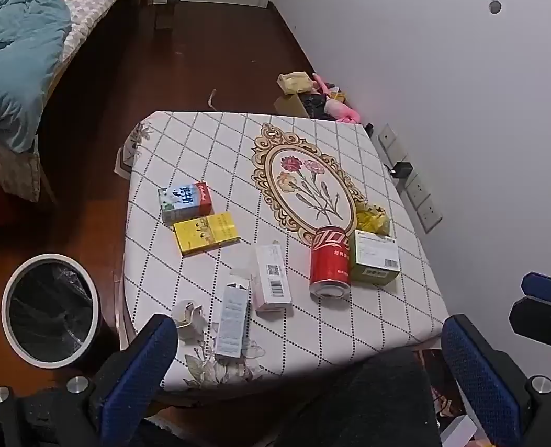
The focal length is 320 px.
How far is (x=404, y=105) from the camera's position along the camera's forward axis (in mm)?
1045

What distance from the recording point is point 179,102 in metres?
1.38

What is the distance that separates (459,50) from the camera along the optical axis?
29.92 inches

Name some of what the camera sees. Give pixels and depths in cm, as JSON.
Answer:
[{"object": "red can", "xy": [330, 261], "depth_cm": 49.0}, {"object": "bin", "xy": [50, 310], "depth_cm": 65.8}, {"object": "green box", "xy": [374, 258], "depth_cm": 51.4}, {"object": "small table", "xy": [201, 140], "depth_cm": 65.6}, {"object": "milk carton", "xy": [185, 200], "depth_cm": 52.5}, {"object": "yellow wrapper", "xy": [372, 217], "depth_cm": 56.4}]

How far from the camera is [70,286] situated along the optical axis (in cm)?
62.3

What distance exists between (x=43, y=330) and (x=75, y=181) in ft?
1.93

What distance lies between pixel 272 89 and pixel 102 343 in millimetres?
1422

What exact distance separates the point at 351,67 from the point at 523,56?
0.88 meters

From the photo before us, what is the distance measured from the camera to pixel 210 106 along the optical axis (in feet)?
4.61

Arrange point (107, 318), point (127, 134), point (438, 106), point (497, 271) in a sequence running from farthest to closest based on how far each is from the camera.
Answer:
point (127, 134), point (438, 106), point (107, 318), point (497, 271)

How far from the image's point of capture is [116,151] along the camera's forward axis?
3.712 feet

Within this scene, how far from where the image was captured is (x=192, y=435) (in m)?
0.65

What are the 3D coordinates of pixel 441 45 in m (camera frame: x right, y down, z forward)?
(0.525, -0.585, 0.823)

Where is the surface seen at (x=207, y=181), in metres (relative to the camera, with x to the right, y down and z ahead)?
(-0.130, -0.079, 0.601)

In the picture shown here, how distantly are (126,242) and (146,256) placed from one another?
0.05 m

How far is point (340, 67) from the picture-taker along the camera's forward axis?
142.8 cm

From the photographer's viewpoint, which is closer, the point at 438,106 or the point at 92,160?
the point at 438,106
